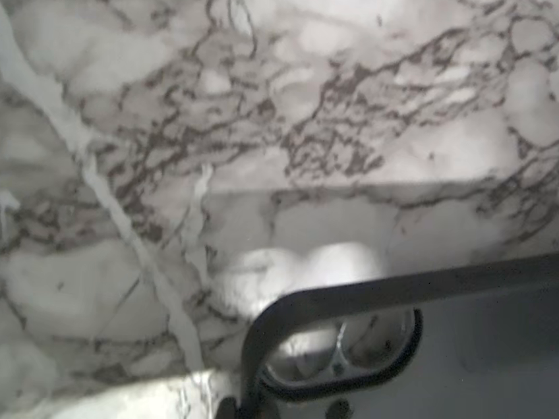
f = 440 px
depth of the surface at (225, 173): 9.9 cm.
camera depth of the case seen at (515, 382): 13.2 cm.
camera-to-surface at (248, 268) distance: 10.7 cm.
